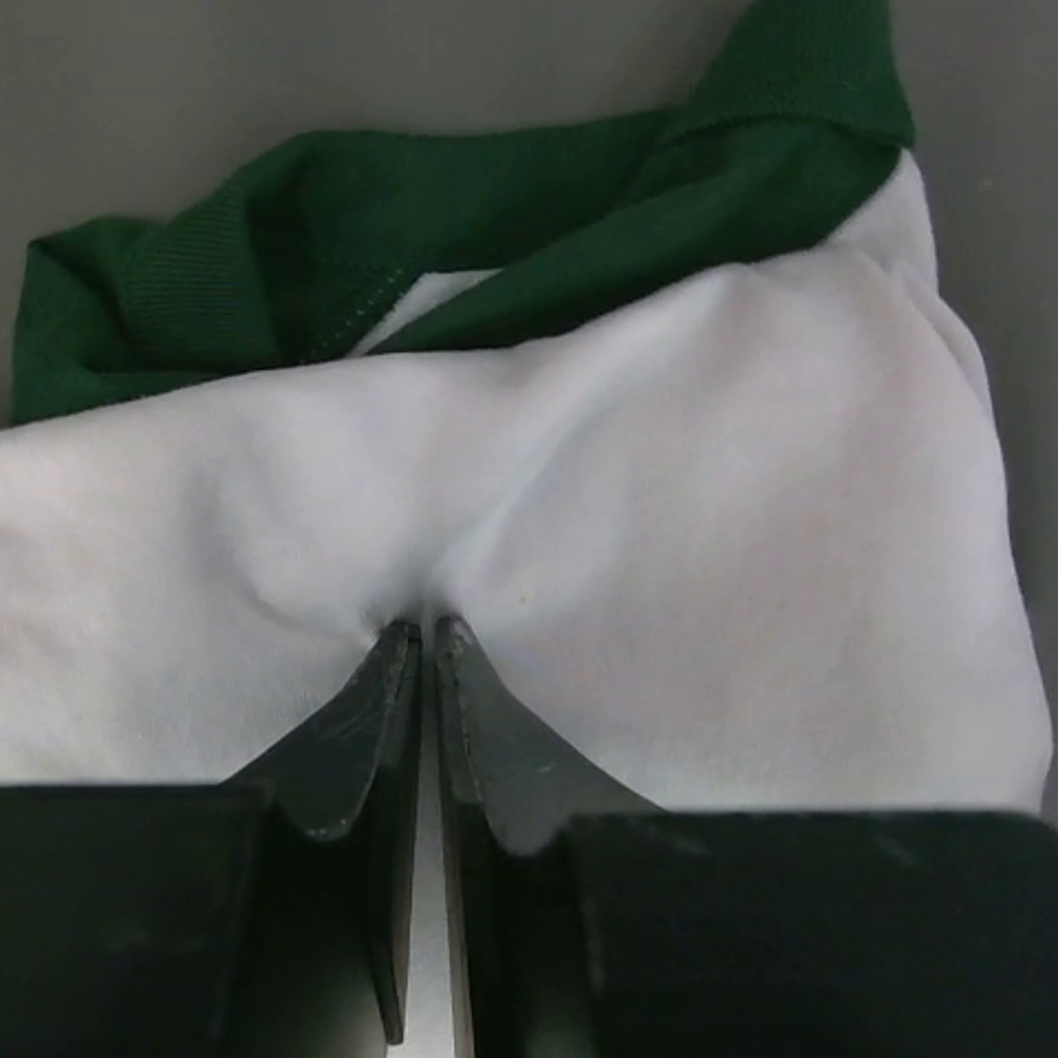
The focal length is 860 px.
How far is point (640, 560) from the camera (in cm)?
13.4
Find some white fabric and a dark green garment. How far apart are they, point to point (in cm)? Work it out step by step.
White fabric: pixel (710, 512), depth: about 13.3 cm
Dark green garment: pixel (274, 274), depth: about 13.9 cm
Offset across the image: about 7.9 cm
Depth offset = 13.9 - 13.3 = 0.6 cm
Total distance = sqrt(offset across the image^2 + depth offset^2) = sqrt(7.9^2 + 0.6^2) = 7.9 cm
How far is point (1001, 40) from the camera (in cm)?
16.1
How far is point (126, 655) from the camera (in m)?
0.13
